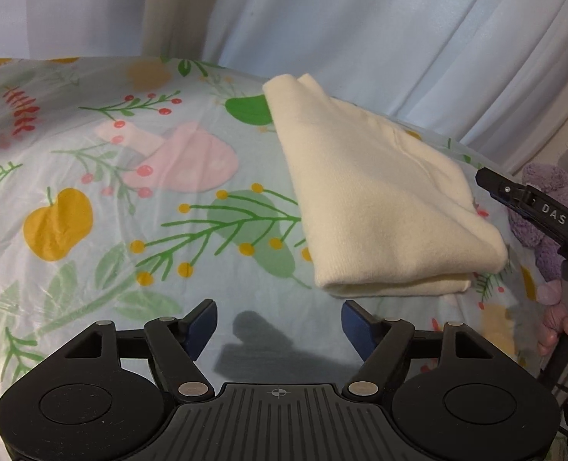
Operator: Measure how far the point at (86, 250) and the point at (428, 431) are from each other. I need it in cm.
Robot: Approx. 21.3 centimetres.
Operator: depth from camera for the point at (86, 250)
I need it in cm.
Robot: Approx. 16.9 centimetres.
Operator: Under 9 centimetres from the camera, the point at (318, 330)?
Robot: No.
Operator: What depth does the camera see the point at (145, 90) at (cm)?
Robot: Approx. 28.5 centimetres.
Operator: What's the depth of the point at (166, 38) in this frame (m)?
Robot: Approx. 0.333 metres.
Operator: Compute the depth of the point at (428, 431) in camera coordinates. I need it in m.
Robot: Approx. 0.043 metres.
